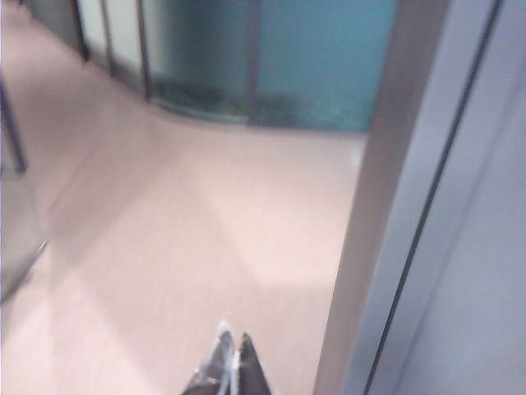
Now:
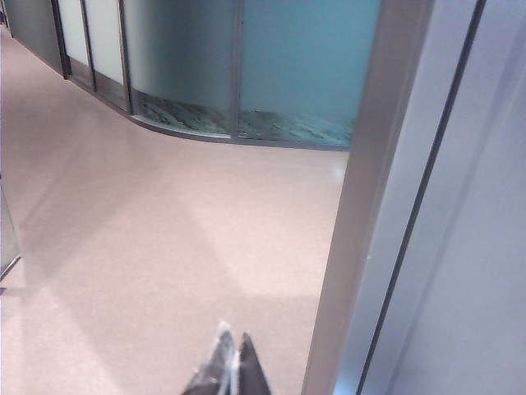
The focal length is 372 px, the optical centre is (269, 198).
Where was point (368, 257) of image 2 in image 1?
[375, 272]
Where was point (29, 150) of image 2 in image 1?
[51, 137]
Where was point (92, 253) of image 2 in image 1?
[114, 239]
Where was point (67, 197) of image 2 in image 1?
[89, 184]
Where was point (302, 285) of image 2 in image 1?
[317, 273]
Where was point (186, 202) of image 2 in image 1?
[204, 189]
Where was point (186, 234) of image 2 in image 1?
[204, 222]
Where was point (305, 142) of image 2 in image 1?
[322, 128]
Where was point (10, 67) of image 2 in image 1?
[30, 53]
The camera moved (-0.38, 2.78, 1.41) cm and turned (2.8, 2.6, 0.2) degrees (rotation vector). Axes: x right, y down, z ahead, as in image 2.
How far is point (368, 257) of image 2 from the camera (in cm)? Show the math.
Match in image 1: (375, 272)
Lens distortion: small
Without the rotation = (375, 272) rotated by (-2.8, -2.6, -0.2) degrees = (358, 290)
Parallax in y = 290 − 257 = 33 px
Pixels from centre = 290 − 198 = 92 px
Depth = (focal length × move down − pixels from centre × move ahead) ÷ parallax = (372 × 2.78 − 92 × 1.41) ÷ 33 = (1034.16 − 129.72) ÷ 33 = 904.44 ÷ 33 = 27.4 cm
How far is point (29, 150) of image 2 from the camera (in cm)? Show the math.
Match in image 1: (51, 137)
Lens distortion: small
Without the rotation = (51, 137) rotated by (-2.8, -2.6, -0.2) degrees = (29, 155)
Parallax in y = 155 − 150 = 5 px, too small to triangulate
Estimated depth ≈ 215.6 cm
